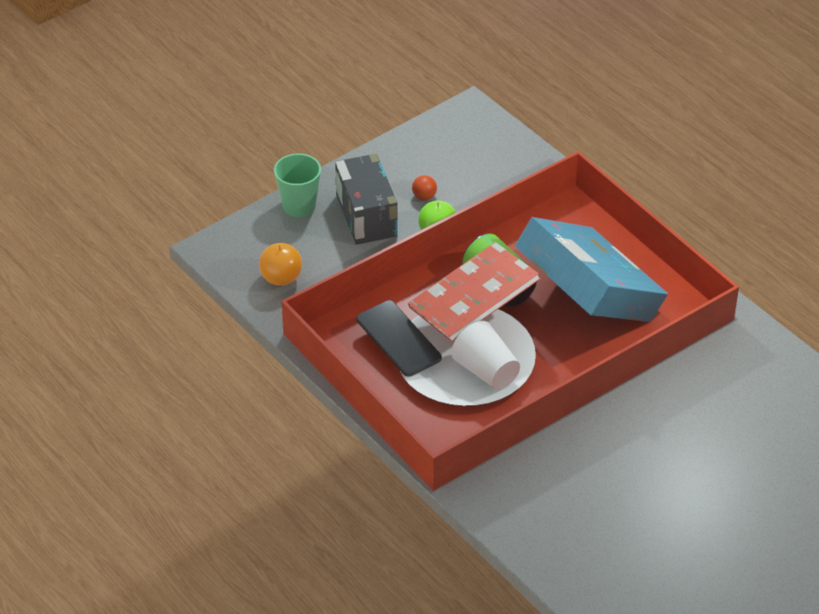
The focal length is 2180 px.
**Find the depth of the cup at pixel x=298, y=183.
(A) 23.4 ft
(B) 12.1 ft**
B

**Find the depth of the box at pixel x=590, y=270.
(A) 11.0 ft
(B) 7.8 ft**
A

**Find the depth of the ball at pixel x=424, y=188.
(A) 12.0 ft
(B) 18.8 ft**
A

